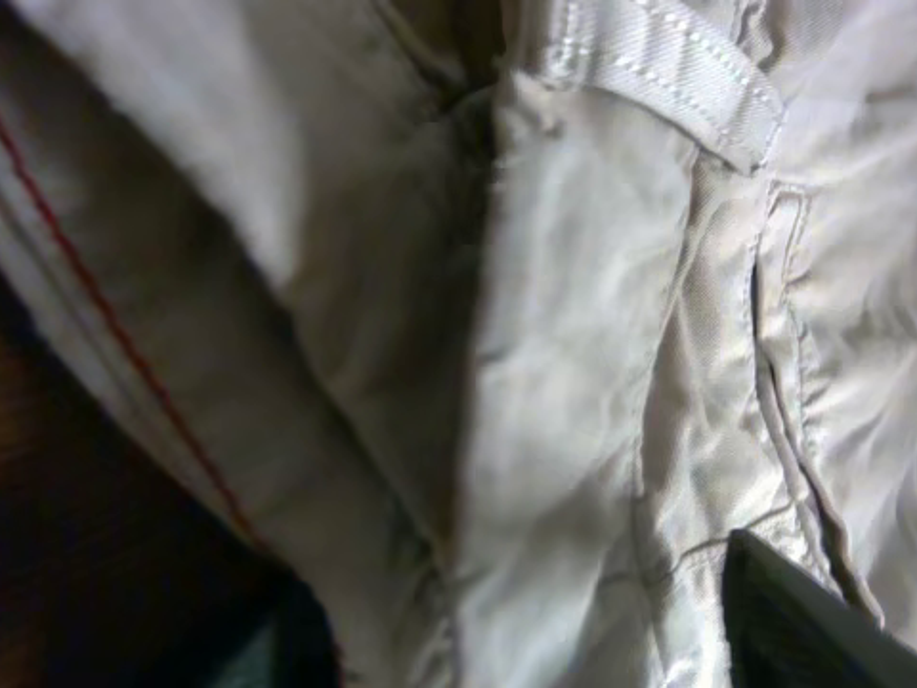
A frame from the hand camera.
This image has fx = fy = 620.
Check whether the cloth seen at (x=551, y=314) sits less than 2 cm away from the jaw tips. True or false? False
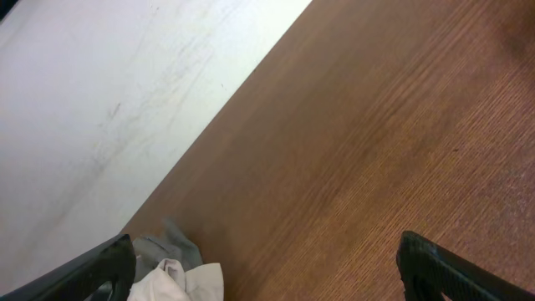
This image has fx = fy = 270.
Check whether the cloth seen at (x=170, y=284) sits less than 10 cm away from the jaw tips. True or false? False
